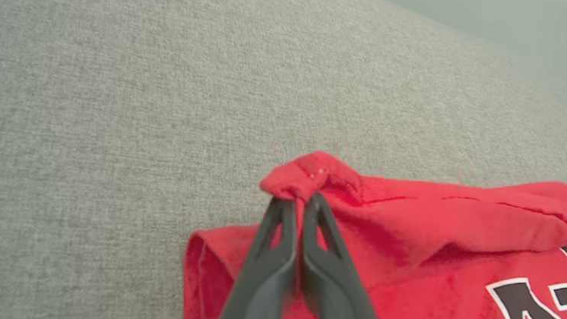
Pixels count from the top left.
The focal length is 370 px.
farther one between the surface at [90, 118] and the surface at [203, 63] ... The surface at [203, 63].
farther one between the surface at [523, 4] and the surface at [115, 112] ... The surface at [523, 4].
farther one between the surface at [467, 256] and the surface at [489, 153] ... The surface at [489, 153].
depth at the surface at [394, 238] ... 15.4 centimeters.
measured distance the surface at [90, 118] to the surface at [489, 153] ... 24.2 centimeters.
the surface at [467, 256] / the surface at [115, 112] distance ... 18.0 centimeters.
distance the surface at [203, 63] to the surface at [523, 4] ... 81.0 centimeters.
